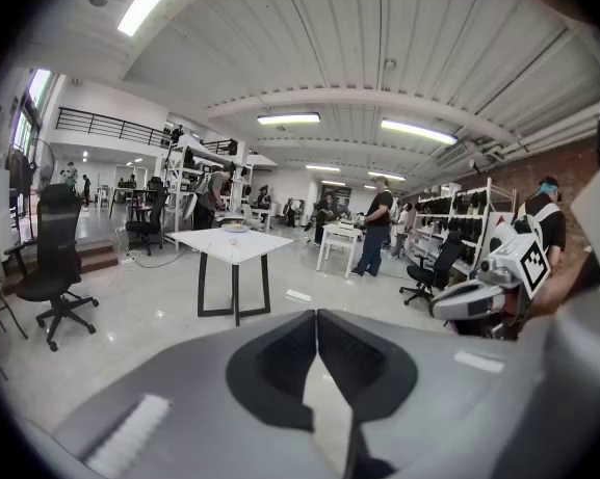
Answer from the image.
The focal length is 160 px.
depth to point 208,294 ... 1.57 m
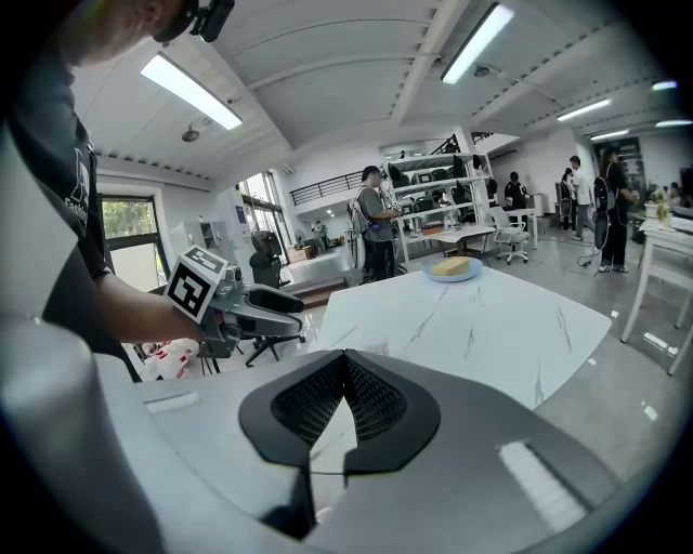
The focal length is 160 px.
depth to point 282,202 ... 4.51 m
